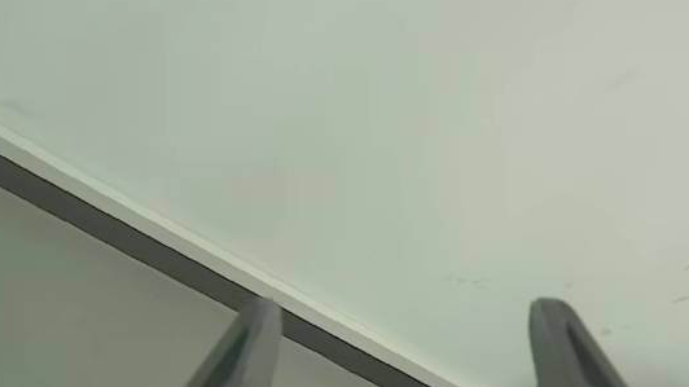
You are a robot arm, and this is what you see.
**Question:** Say whether pixel (437, 36) is located less than 30 inches from the camera that shot this. Write 1 for yes and 0 for no.
**Answer:** 1

**Question:** How far away from the viewer does pixel (428, 21) sit? Report lengths in inches.
**Answer:** 23.5

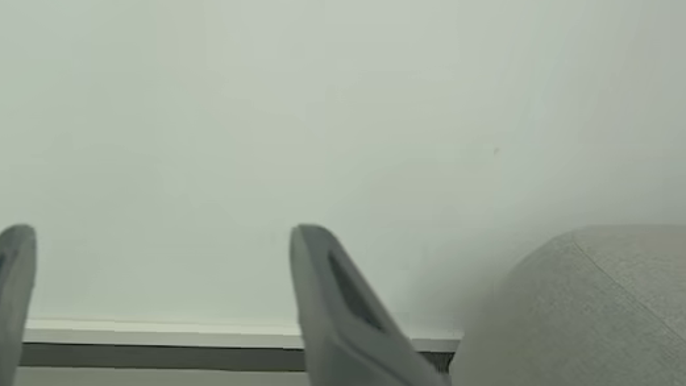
**Question:** Say whether pixel (637, 265) is located less than 55 inches from the camera that shot this. Write 1 for yes and 0 for no.
**Answer:** 1

**Question:** How far away from the viewer does pixel (345, 320) sit? Report lengths in inches.
**Answer:** 4.3

